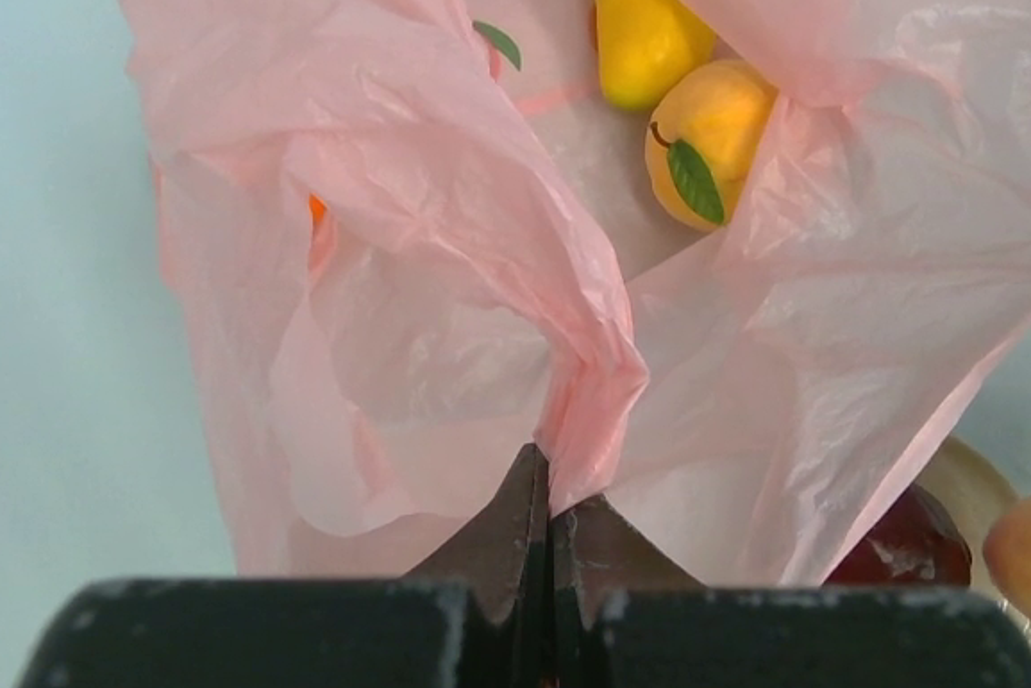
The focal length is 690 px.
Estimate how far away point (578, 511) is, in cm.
10.3
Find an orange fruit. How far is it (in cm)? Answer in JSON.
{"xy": [712, 131], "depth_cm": 30.5}
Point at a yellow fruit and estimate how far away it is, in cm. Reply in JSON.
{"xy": [642, 24], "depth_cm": 33.4}
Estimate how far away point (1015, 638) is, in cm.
3.1
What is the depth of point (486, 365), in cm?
34.2
